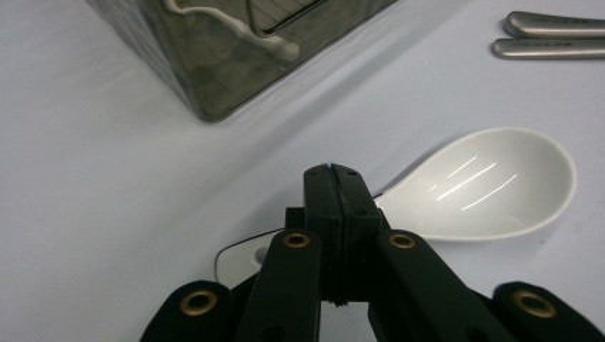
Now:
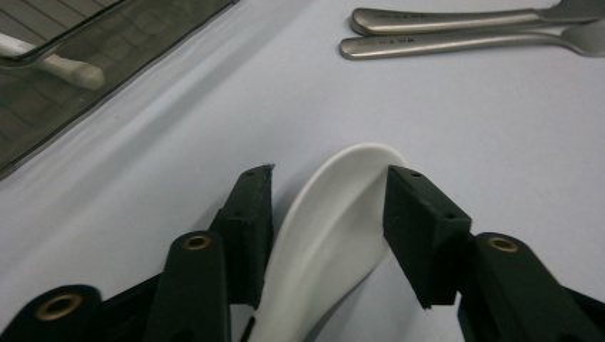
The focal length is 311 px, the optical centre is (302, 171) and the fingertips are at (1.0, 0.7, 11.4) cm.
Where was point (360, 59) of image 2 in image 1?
[512, 58]
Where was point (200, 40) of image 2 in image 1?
[366, 30]
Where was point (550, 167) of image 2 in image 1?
out of view
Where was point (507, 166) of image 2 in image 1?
out of view
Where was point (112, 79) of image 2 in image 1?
[299, 55]
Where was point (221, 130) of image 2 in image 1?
[383, 103]
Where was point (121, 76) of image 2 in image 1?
[308, 53]
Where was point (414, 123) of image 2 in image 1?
[564, 121]
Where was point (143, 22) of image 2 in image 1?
[331, 11]
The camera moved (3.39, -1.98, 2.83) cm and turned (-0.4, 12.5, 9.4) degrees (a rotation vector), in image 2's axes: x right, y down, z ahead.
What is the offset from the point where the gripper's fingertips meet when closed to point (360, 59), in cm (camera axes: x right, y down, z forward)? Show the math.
Match in image 1: (512, 58)
Lens distortion: small
Without the rotation = (512, 58) rotated by (0.4, -12.5, -9.4) degrees = (407, 43)
Shift in x = 407 − 360 = 47 px
Pixels from centre = 407 − 302 = 105 px
Depth = (focal length × move right − pixels from centre × move ahead) ÷ shift = (311 × 3.39 − 105 × 2.83) ÷ 47 = (1054.29 − 297.15) ÷ 47 = 757.14 ÷ 47 = 16.1 cm
Right of the camera = (x − centre x) × depth ÷ focal length = (360 − 302) × 16.1 ÷ 311 = 3.0 cm
Down from the camera = (y − centre y) × depth ÷ focal length = (59 − 171) × 16.1 ÷ 311 = -5.8 cm
From the fingertips = (right, down, depth) − fingertips = (3.0, -5.8, 16.1) − (1.0, 0.7, 11.4) = (2.0, -6.5, 4.7) cm
If I closed now, would that point be between the fingertips? no
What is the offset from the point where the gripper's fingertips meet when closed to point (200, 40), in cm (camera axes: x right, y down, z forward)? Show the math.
Match in image 1: (366, 30)
Lens distortion: small
Without the rotation = (366, 30) rotated by (0.4, -12.5, -9.4) degrees = (274, 26)
Shift in x = 274 − 200 = 74 px
Pixels from centre = 274 − 302 = -28 px
Depth = (focal length × move right − pixels from centre × move ahead) ÷ shift = (311 × 3.39 − (-28) × 2.83) ÷ 74 = (1054.29 − (-79.24)) ÷ 74 = 1133.53 ÷ 74 = 15.3 cm
Right of the camera = (x − centre x) × depth ÷ focal length = (200 − 302) × 15.3 ÷ 311 = -5.0 cm
Down from the camera = (y − centre y) × depth ÷ focal length = (40 − 171) × 15.3 ÷ 311 = -6.4 cm
From the fingertips = (right, down, depth) − fingertips = (-5.0, -6.4, 15.3) − (1.0, 0.7, 11.4) = (-6.0, -7.1, 3.9) cm
If I closed now, would that point be between the fingertips? no
